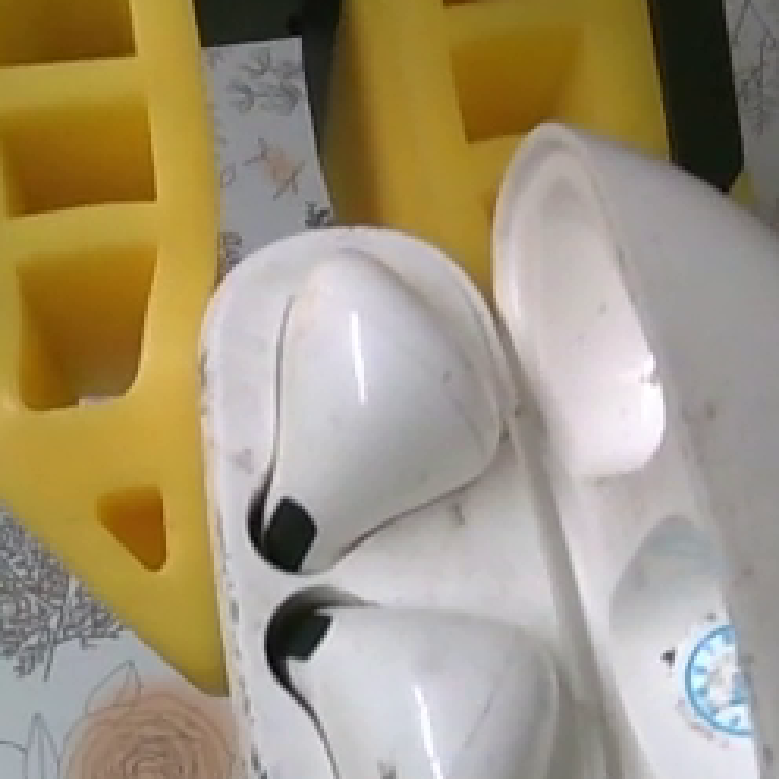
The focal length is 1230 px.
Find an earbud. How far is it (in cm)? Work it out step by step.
Position in the image: (391, 416)
Endpoints: (278, 405), (502, 436)
Size in pixels = √((502 - 278)² + (436 - 405)²) = 226 px
Actual size ≈ 1.4 cm
Depth = focal length · actual size / size in pixels = 1230 · 1.4 / 226 = 7.6 cm
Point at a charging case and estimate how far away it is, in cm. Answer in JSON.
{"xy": [705, 516], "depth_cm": 6.0}
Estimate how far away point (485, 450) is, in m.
0.073
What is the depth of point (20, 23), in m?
0.093
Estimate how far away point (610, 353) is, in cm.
7.1
